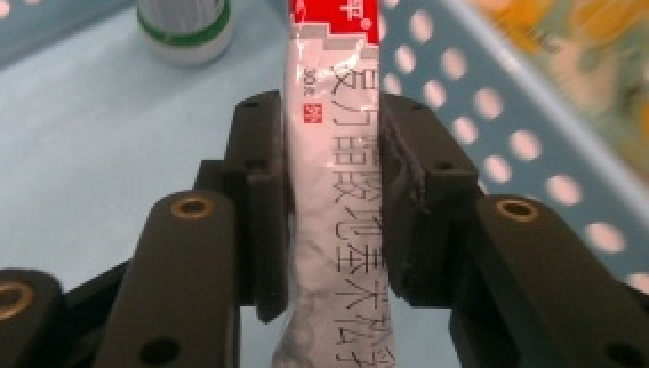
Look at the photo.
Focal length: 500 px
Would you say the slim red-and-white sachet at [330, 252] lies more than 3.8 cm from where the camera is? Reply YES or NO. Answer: YES
